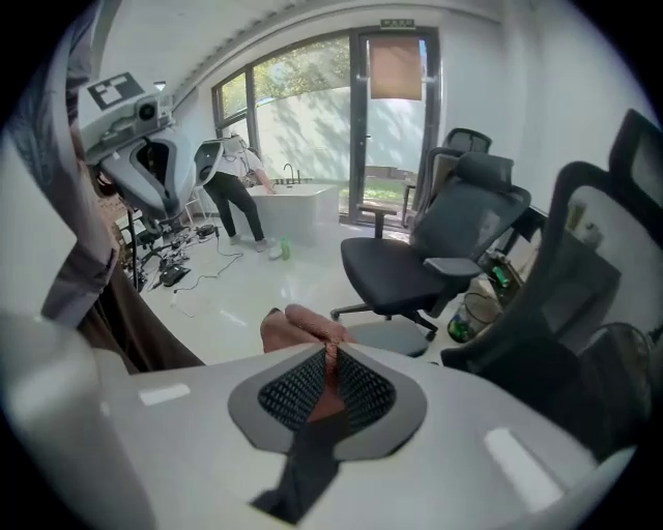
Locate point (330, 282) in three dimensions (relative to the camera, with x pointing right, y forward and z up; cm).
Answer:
(-1.0, 130.1, -14.8)

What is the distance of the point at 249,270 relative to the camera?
1.41m

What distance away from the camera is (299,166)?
208.5cm

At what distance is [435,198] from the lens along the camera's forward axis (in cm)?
82.0

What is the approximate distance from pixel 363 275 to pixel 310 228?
117.4cm

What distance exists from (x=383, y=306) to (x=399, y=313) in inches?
3.11

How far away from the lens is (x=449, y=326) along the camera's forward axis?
90.5 cm

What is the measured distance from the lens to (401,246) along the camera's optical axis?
0.87m

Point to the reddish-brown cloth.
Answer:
(301, 325)

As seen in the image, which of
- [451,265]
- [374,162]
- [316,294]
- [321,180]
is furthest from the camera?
[321,180]

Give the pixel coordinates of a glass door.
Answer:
(394,136)

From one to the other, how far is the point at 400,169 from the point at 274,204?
1590mm

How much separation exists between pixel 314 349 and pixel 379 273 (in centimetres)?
57.5

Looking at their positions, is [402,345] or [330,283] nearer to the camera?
[402,345]

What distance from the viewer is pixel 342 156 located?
6.032 feet

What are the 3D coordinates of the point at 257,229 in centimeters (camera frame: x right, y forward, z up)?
(-83.8, 163.9, 39.5)

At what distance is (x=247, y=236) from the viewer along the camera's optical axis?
1984mm

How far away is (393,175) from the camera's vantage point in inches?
69.92

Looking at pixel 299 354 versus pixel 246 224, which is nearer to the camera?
pixel 299 354
